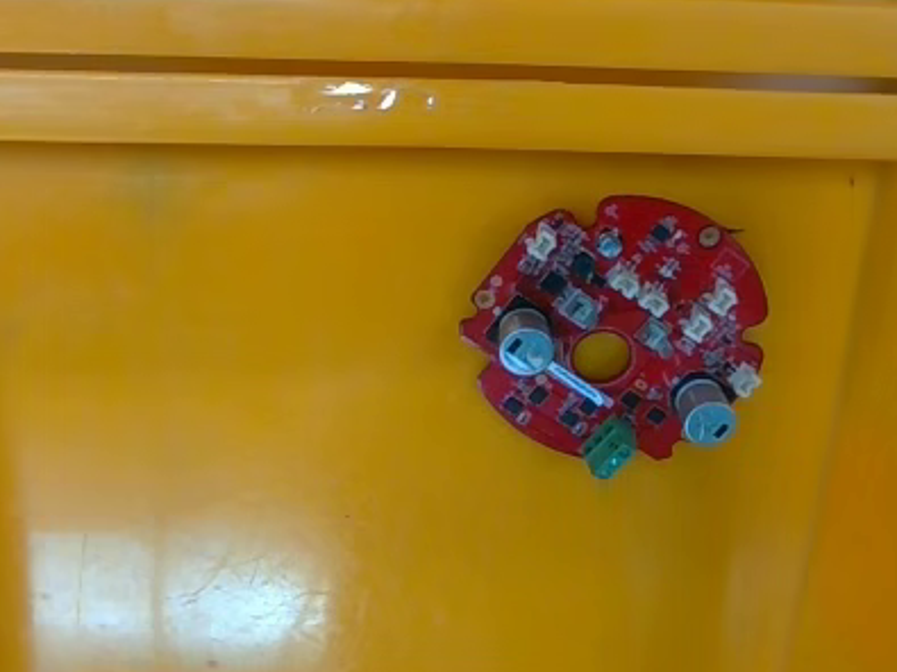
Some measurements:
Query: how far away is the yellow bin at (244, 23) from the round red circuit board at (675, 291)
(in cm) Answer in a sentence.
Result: The round red circuit board at (675, 291) and the yellow bin at (244, 23) sit about 14.9 centimeters from each other.
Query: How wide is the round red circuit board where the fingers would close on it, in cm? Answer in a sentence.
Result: The round red circuit board is approximately 8.7 centimeters in width.
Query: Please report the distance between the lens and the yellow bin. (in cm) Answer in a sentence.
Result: From the viewpoint of this photo, the yellow bin is 18.8 centimeters away.
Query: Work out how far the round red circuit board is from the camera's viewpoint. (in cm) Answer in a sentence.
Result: From where the picture was taken, the round red circuit board is about 27.1 centimeters away.
